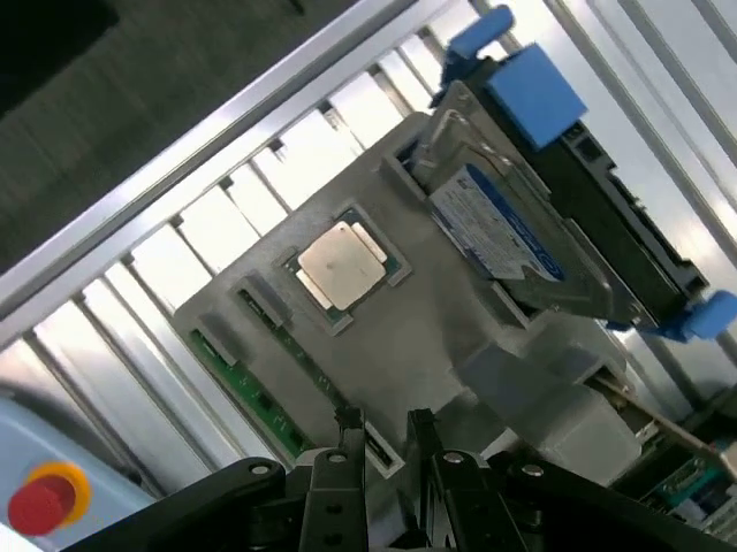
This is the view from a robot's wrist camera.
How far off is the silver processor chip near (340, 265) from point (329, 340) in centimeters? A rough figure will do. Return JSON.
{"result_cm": 5}
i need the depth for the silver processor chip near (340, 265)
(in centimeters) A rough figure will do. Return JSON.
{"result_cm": 27}
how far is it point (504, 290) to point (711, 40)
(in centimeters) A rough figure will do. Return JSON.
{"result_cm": 23}
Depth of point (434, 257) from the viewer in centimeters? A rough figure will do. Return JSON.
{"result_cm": 29}
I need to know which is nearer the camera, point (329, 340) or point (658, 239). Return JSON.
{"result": "point (658, 239)"}
